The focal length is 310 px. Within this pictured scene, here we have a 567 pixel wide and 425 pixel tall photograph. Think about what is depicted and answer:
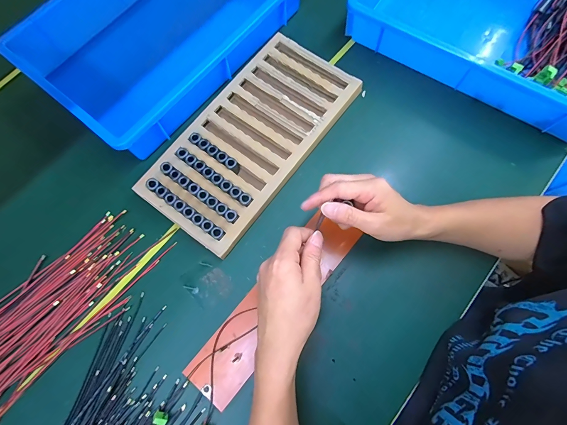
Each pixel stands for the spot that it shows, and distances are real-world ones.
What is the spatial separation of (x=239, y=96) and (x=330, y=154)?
17.3 cm

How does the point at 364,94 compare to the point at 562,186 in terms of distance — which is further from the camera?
the point at 562,186

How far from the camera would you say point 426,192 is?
47.8 centimetres

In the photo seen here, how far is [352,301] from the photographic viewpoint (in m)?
0.42

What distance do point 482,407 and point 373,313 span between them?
16.6cm

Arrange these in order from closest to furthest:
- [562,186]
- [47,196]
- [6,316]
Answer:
[6,316] → [47,196] → [562,186]

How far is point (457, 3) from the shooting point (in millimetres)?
576

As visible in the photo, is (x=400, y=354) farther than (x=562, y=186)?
No

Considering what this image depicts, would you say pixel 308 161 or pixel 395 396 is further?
pixel 308 161

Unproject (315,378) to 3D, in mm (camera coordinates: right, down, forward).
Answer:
(41, 215, 389)

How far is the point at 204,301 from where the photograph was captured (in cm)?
42.5

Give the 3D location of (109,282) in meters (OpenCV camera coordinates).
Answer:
(-0.248, 0.101, 0.436)

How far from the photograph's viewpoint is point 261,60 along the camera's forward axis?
51.0 centimetres

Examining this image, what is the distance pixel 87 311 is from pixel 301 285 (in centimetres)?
31.8

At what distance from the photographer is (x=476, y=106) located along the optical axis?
49.6 cm

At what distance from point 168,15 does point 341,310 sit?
60.1 centimetres

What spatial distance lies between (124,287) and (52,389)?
15.4 centimetres

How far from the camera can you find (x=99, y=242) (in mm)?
455

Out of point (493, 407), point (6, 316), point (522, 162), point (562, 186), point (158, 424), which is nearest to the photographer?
point (493, 407)

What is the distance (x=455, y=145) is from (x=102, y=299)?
1.885 feet

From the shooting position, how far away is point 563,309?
0.27 metres

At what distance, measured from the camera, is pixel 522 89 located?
1.396 feet

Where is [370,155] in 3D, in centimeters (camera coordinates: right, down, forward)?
(13.9, -9.0, 49.1)
